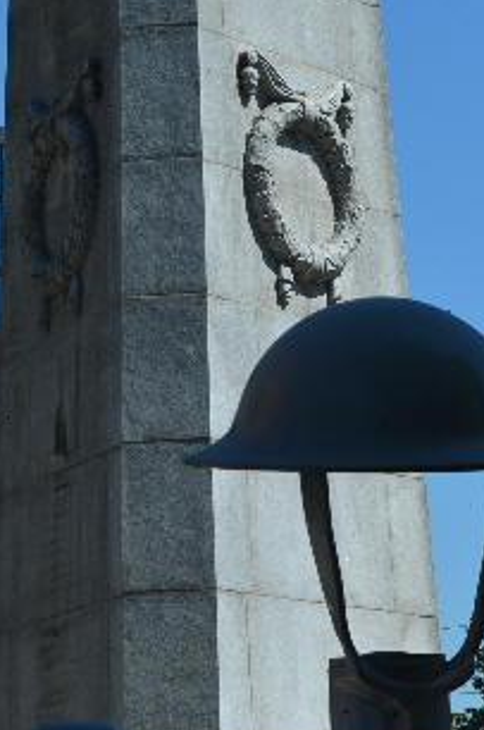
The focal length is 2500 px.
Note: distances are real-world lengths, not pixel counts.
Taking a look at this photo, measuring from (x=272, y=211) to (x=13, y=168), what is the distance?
5.97ft

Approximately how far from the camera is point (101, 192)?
13427 millimetres

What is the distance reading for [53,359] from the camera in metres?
13.8

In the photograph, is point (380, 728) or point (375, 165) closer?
point (380, 728)

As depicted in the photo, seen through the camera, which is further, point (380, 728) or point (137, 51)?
point (137, 51)

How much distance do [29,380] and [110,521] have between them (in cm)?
162

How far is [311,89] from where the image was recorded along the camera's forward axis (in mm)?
13965

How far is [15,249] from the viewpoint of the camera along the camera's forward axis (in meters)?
14.4

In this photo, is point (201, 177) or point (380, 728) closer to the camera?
point (380, 728)

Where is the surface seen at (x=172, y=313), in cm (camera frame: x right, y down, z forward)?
(-36, -27, 1301)

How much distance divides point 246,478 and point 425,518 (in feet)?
5.25

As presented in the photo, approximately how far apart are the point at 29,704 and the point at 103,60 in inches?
137

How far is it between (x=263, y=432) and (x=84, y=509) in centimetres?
723

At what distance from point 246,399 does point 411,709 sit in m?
0.85

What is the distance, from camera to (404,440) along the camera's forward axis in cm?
572

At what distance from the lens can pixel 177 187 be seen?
519 inches

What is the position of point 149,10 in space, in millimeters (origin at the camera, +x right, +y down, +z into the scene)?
(-502, -1906, 13411)

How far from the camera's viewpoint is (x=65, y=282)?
13766mm

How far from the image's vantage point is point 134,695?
40.9 ft

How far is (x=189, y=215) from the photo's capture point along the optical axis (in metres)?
13.1

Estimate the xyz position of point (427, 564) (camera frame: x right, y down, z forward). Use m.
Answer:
(1.03, 1.10, 13.98)
